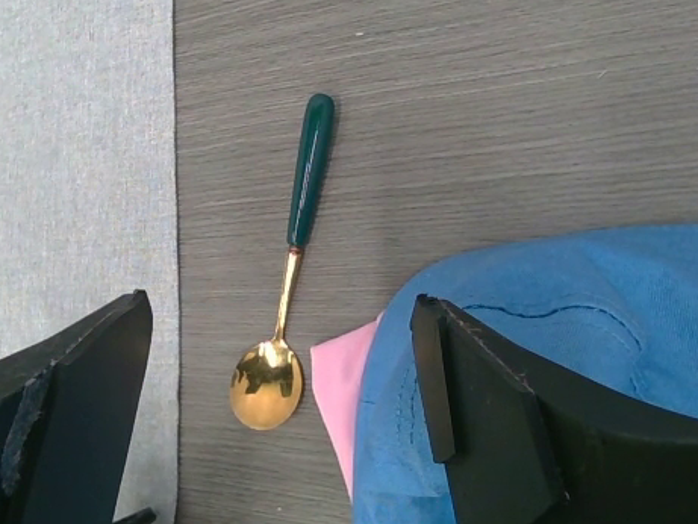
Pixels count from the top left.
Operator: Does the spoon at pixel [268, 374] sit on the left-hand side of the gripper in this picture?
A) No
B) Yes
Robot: B
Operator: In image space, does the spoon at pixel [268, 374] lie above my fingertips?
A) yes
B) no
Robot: B
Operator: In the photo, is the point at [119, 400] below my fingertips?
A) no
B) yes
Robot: B
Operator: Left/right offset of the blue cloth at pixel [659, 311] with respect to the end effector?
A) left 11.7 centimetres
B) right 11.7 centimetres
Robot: B
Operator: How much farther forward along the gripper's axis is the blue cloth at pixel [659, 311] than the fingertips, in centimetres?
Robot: 1.9 centimetres
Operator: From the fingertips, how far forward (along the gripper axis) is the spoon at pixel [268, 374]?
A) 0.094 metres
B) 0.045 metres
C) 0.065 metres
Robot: C
